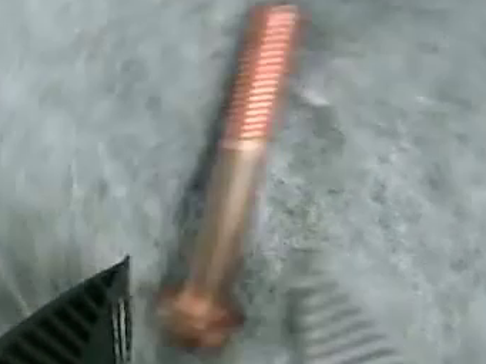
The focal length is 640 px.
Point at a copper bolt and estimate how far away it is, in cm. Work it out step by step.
Pixel: (201, 316)
Endpoints: (195, 347), (263, 4)
Size in the image = √((263 − 195)² + (347 − 4)²) = 350 px
True size ≈ 8.1 cm
Distance from the camera = focal length × true size / size in the image = 640 × 8.1 / 350 = 14.8 cm
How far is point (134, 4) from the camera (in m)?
0.141
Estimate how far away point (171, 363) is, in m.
0.166
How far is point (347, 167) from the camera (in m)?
0.139
